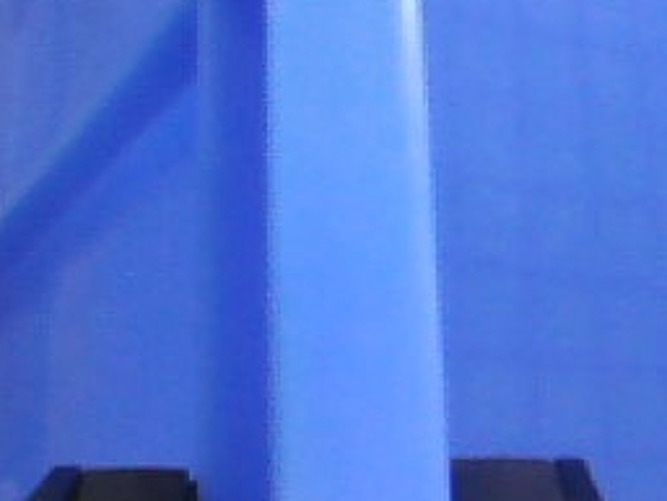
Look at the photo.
| farthest of point (x=551, y=281) and point (x=208, y=489) | Point (x=551, y=281) |
| point (x=136, y=460) depth (from camera) | 14.7 centimetres |
| depth at point (x=89, y=416) | 17.1 centimetres |
| nearer the camera, point (x=600, y=427) or point (x=398, y=131) | Point (x=398, y=131) |
| distance from camera to point (x=611, y=356) | 31.7 centimetres |
